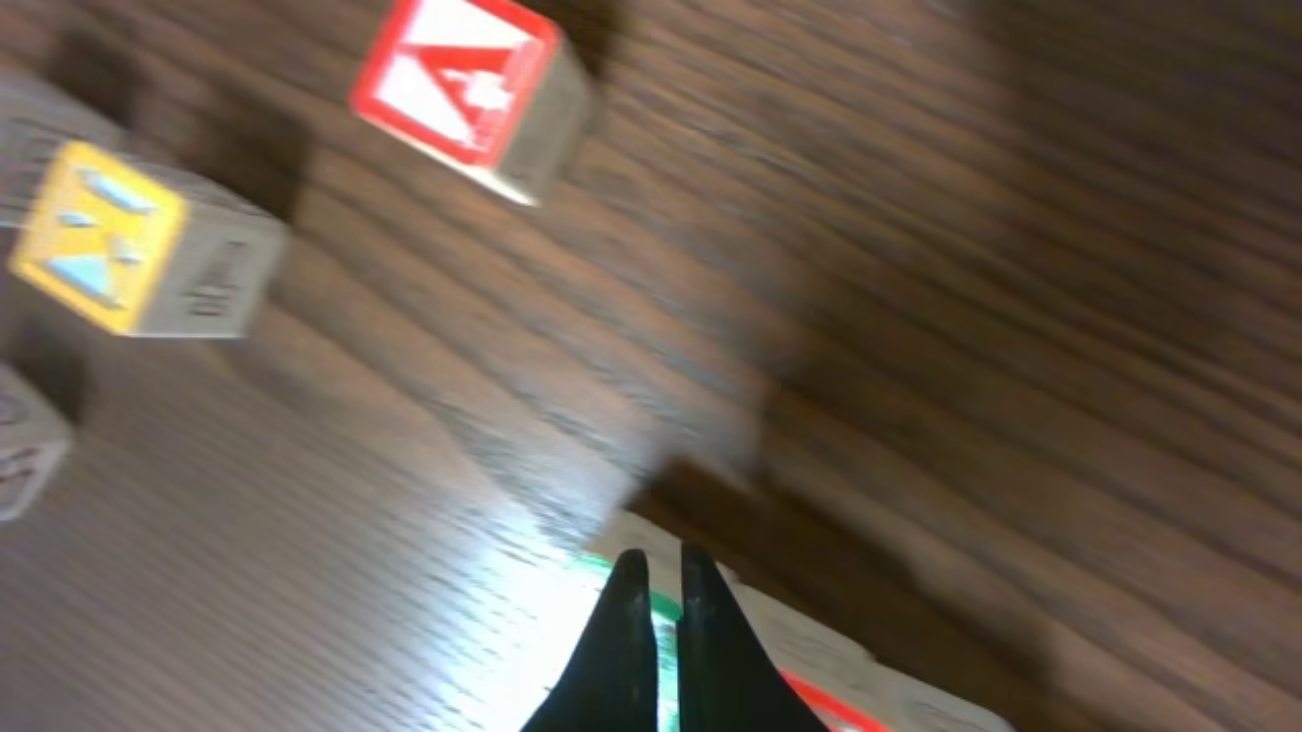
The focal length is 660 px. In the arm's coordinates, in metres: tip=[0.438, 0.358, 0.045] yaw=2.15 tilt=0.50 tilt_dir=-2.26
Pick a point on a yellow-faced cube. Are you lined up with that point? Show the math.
Yellow-faced cube: pixel (137, 226)
Where the gripper would land: (679, 535)
Error right in the image ≈ -0.103 m
Error up in the image ≈ 0.061 m
Image right, in the arm's axes = (cos(yaw), sin(yaw)) = (cos(2.15), sin(2.15)) = (-0.547, 0.837)
Image up, in the arm's axes = (-sin(yaw), cos(yaw)) = (-0.837, -0.547)
Move = error right × image right + error up × image up = -0.103 × (-0.547, 0.837) + 0.061 × (-0.837, -0.547) = (0.005, -0.120) m
New position = tip + move = (0.438, 0.358) + (0.005, -0.120) = (0.443, 0.238) m
Distance to move = √(0.005² + (-0.120)²) = 0.120 m
Lined up (within 0.02 m)? 0.120 ≥ 0.02, so no
